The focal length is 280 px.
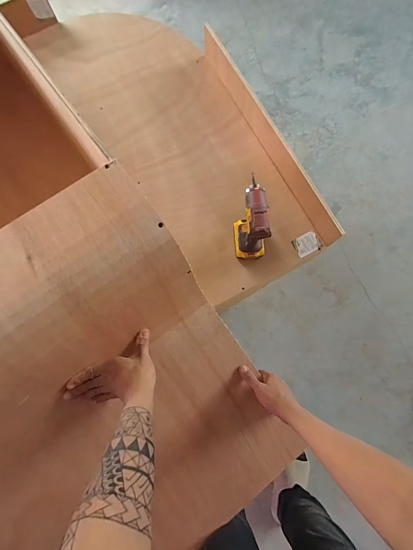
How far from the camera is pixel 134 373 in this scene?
0.50 m

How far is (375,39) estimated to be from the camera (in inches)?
56.50

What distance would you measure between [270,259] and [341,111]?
1015mm

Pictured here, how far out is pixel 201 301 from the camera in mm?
607

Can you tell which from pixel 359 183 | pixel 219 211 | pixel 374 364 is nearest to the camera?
pixel 219 211

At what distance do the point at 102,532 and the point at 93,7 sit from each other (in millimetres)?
2202

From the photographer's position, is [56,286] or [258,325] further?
[258,325]

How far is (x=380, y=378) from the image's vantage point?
1.17 metres

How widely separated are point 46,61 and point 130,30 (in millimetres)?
315

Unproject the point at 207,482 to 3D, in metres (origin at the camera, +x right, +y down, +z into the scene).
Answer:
(0.002, 0.460, 0.621)

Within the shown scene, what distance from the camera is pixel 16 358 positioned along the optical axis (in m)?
0.43

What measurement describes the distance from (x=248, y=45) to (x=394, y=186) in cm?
102.4

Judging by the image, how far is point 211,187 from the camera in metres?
0.91

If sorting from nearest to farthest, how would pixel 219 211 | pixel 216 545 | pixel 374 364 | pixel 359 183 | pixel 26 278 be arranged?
pixel 26 278 < pixel 216 545 < pixel 219 211 < pixel 374 364 < pixel 359 183

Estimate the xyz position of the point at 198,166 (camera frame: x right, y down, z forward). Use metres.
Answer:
(-0.026, -0.355, 0.933)

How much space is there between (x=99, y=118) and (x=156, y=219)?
2.292ft

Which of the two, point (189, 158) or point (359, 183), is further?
point (359, 183)

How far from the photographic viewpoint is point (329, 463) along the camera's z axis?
455mm

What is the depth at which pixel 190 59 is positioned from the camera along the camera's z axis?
1.00 metres

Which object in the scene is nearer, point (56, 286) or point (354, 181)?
point (56, 286)

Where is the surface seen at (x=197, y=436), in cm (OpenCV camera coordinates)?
(-2.0, 35.8, 62.5)

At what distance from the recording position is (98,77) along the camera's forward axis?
0.99m

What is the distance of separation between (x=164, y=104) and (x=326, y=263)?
0.88m
